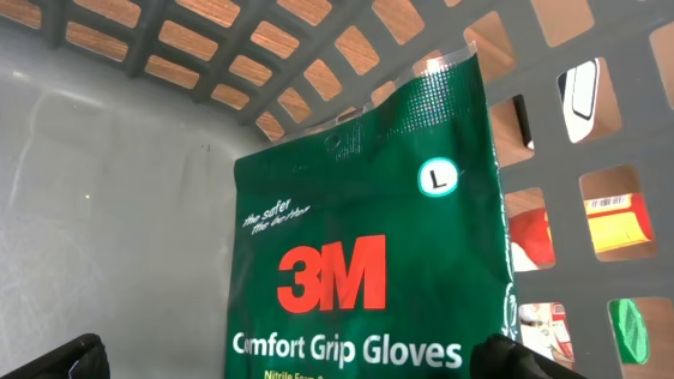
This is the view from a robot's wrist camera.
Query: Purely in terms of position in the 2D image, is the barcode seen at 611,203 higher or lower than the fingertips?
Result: Higher
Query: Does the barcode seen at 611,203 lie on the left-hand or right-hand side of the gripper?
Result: Right
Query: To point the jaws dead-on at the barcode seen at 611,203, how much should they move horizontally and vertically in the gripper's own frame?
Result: Right by 0.297 m / down by 0.076 m
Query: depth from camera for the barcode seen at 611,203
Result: 0.363 m
